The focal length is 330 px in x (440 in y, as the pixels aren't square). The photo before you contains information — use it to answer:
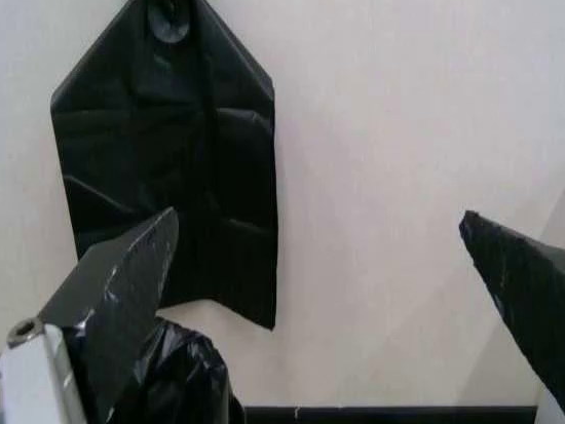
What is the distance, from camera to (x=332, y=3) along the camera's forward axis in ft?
1.443

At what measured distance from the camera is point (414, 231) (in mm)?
513

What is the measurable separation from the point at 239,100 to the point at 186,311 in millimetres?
284

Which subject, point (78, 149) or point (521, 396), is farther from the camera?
point (521, 396)

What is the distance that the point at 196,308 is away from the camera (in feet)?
1.800

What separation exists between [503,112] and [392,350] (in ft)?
1.066

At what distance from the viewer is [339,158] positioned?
1.599 ft

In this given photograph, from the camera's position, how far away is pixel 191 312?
55.0cm

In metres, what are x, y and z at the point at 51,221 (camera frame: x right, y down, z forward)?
(-0.361, 0.011, 0.512)

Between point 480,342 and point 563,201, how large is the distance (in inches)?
8.23

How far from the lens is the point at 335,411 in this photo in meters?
0.588

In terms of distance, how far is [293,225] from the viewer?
0.512m

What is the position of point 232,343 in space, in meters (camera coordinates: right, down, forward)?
(-0.085, 0.167, 0.562)

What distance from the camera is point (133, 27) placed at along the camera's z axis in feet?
1.380

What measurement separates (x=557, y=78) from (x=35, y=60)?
731 mm

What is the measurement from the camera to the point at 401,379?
22.66 inches

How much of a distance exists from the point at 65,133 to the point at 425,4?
0.485 metres

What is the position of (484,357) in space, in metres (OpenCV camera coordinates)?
(0.347, 0.188, 0.566)

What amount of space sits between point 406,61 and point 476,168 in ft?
0.535
